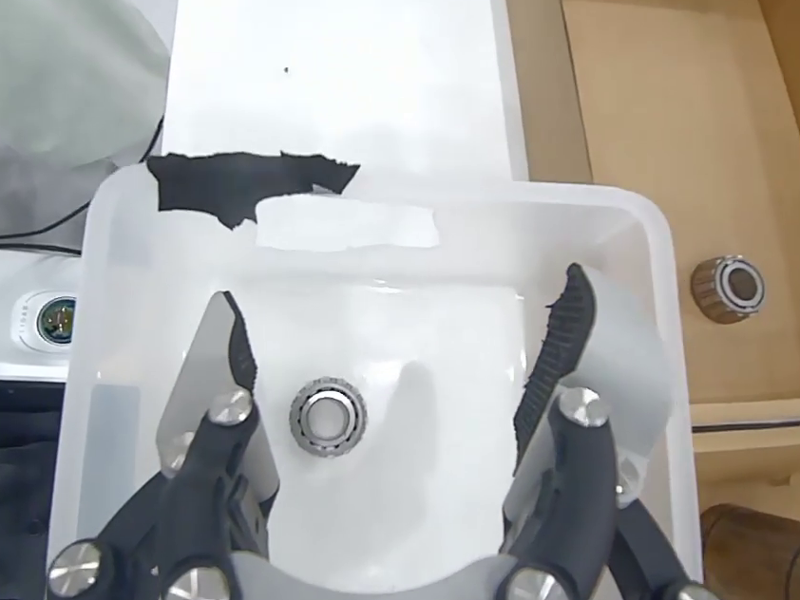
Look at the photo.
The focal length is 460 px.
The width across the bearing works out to 3.6 cm.
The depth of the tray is 15.9 cm.
